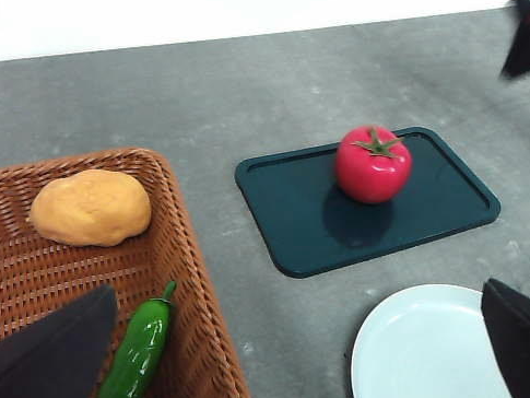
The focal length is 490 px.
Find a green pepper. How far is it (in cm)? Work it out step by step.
Position in the image: (134, 362)
Edge pixels: (115, 355), (154, 372)
Size in pixels = sqrt((154 - 115)^2 + (372 - 355)^2) = 43 px
Physical size ≈ 3.0 cm
Depth = focal length * physical size / size in pixels = 490 * 3.0 / 43 = 34.2 cm
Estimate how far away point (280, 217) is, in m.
0.51
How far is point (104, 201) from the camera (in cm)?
40.9
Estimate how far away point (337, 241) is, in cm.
49.1
